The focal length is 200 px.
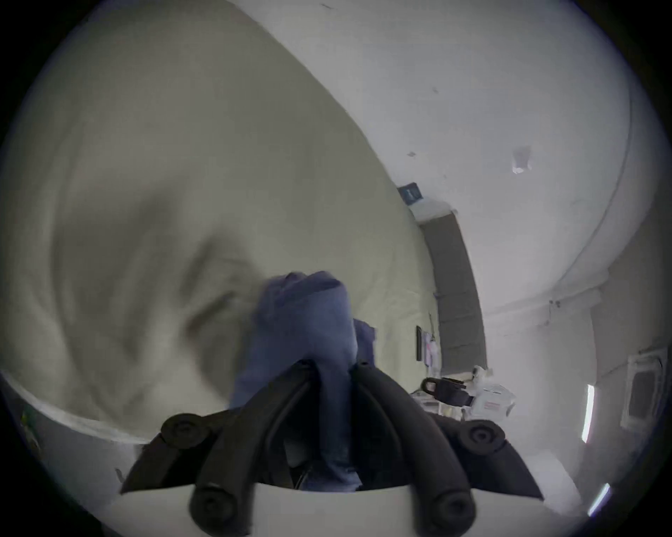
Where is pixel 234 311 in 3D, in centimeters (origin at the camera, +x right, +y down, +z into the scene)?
(-11.1, 4.8, 19.8)

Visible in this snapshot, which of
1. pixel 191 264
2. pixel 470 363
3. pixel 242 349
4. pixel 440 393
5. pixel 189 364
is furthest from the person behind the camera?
pixel 470 363

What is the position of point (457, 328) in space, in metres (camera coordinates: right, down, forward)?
(0.713, 0.349, 0.998)

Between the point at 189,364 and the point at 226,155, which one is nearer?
the point at 189,364

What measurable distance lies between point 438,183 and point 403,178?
0.885 ft

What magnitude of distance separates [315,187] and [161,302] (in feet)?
1.099

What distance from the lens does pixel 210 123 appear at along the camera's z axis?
0.196 meters

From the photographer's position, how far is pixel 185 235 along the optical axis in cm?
16.6

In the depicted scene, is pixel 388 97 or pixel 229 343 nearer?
pixel 229 343

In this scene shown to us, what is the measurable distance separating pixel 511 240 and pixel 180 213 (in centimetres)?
251.4

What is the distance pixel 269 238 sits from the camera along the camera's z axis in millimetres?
263

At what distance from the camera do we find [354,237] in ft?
1.561

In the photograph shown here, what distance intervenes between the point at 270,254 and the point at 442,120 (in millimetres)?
1188

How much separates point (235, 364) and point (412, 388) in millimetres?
691

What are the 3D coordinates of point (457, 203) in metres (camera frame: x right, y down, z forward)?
(0.963, -0.513, 1.340)

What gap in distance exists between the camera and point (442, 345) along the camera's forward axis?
100.2 centimetres

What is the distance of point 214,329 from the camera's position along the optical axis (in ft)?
0.569

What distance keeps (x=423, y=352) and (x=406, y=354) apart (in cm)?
25.6

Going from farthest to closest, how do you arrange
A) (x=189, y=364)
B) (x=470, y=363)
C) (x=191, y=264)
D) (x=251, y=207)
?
(x=470, y=363)
(x=251, y=207)
(x=191, y=264)
(x=189, y=364)

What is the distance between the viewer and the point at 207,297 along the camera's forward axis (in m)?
0.176

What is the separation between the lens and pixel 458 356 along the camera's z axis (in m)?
0.923

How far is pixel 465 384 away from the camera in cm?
33.2

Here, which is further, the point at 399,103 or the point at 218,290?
the point at 399,103
